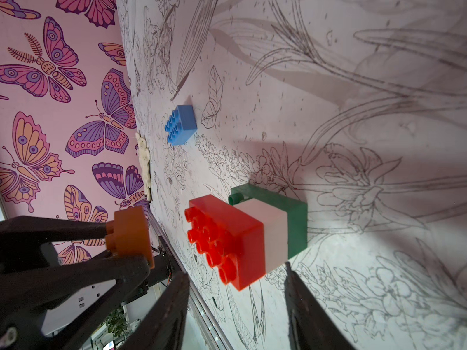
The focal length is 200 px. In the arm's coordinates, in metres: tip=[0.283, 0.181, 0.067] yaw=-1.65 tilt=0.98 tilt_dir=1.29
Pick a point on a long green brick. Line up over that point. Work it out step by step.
Long green brick: pixel (282, 205)
Where the gripper would land: (315, 237)
Error right in the picture ≈ -0.017 m
Error up in the picture ≈ 0.018 m
Picture right, in the arm's axes = (cos(yaw), sin(yaw)) = (cos(-1.65), sin(-1.65)) = (-0.079, -0.997)
Picture up, in the arm's axes = (-sin(yaw), cos(yaw)) = (0.997, -0.079)
Move = error right × picture right + error up × picture up = -0.017 × (-0.079, -0.997) + 0.018 × (0.997, -0.079) = (0.019, 0.016) m
New position = tip + move = (0.283, 0.181) + (0.019, 0.016) = (0.302, 0.197) m
Length of the move = √(0.019² + 0.016²) = 0.025 m
Lined up before moving (within 0.02 m)? 0.025 ≥ 0.02, so no
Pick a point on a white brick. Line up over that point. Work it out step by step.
White brick: pixel (272, 231)
Where the gripper would land: (315, 237)
Error right in the picture ≈ -0.007 m
Error up in the picture ≈ 0.012 m
Picture right, in the arm's axes = (cos(yaw), sin(yaw)) = (cos(-1.65), sin(-1.65)) = (-0.079, -0.997)
Picture up, in the arm's axes = (-sin(yaw), cos(yaw)) = (0.997, -0.079)
Move = error right × picture right + error up × picture up = -0.007 × (-0.079, -0.997) + 0.012 × (0.997, -0.079) = (0.013, 0.006) m
New position = tip + move = (0.283, 0.181) + (0.013, 0.006) = (0.296, 0.187) m
Length of the move = √(0.013² + 0.006²) = 0.014 m
Lined up before moving (within 0.02 m)? 0.014 < 0.02, so yes
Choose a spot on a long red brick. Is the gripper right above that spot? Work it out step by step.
Long red brick: pixel (233, 242)
Where the gripper would land: (315, 237)
Error right in the picture ≈ -0.010 m
Error up in the picture ≈ 0.013 m (as if seen from straight overhead; perspective puts the point's pixel below the landing spot)
Picture right, in the arm's axes = (cos(yaw), sin(yaw)) = (cos(-1.65), sin(-1.65)) = (-0.079, -0.997)
Picture up, in the arm's axes = (-sin(yaw), cos(yaw)) = (0.997, -0.079)
Move = error right × picture right + error up × picture up = -0.010 × (-0.079, -0.997) + 0.013 × (0.997, -0.079) = (0.014, 0.009) m
New position = tip + move = (0.283, 0.181) + (0.014, 0.009) = (0.297, 0.190) m
Length of the move = √(0.014² + 0.009²) = 0.017 m
Lined up (within 0.02 m)? 0.017 < 0.02, so yes
